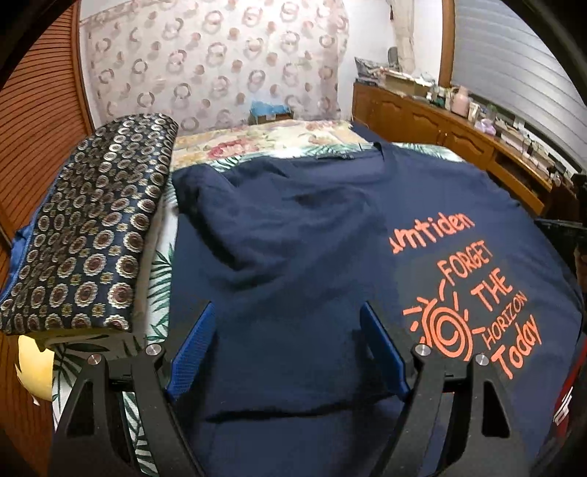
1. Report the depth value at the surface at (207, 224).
It's about 6.8 in away.
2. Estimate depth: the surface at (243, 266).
Looks like 6.1 in.
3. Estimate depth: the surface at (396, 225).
Looks like 7.9 in.
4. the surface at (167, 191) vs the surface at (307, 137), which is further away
The surface at (307, 137) is further away.
